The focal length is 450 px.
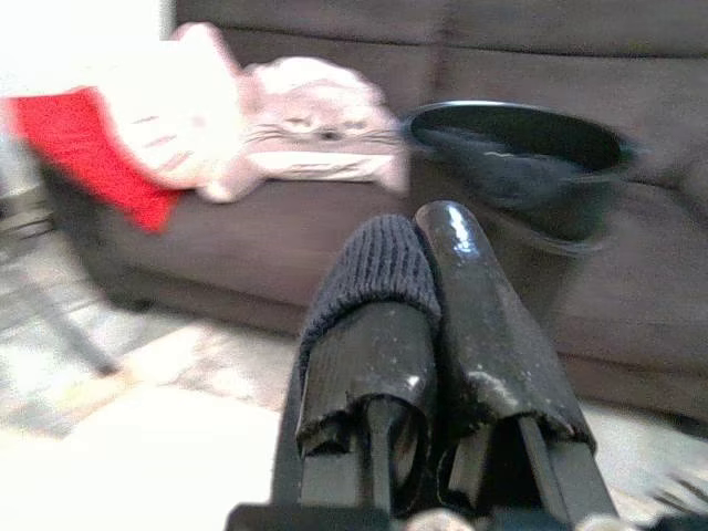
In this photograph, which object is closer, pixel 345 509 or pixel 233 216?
pixel 345 509

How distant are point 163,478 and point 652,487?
3.195 feet

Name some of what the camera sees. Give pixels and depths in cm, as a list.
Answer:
- dark knitted garment (372,266): 6.5 cm

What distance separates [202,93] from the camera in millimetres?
985

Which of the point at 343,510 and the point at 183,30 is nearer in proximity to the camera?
the point at 343,510

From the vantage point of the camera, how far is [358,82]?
3.576 ft

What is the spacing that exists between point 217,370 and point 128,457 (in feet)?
0.887

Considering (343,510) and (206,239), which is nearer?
(343,510)

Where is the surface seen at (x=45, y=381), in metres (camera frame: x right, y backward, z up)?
(-0.760, -1.095, -0.303)

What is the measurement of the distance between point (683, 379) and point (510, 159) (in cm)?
72.9

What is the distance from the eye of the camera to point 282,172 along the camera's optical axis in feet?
3.340

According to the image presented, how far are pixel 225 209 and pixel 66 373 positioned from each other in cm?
59.9

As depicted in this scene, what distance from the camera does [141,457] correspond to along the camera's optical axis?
0.930 m

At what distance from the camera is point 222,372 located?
1125mm

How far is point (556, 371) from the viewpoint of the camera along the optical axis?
6.6 cm

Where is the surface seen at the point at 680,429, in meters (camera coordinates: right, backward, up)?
(0.720, -1.008, -0.385)

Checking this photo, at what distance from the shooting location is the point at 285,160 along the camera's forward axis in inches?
39.41

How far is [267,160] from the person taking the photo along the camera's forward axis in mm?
999
